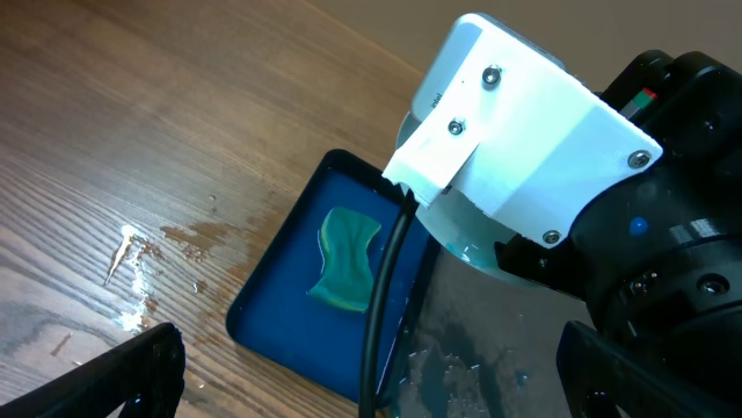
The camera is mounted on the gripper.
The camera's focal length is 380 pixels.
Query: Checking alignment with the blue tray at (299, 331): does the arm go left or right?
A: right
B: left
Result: B
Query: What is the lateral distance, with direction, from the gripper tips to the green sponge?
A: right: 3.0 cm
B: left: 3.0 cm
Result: B
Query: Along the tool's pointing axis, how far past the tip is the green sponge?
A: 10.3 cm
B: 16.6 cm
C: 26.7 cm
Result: C
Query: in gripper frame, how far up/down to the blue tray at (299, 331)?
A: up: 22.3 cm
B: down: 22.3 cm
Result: B
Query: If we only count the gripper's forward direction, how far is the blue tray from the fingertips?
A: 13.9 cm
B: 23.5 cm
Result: B
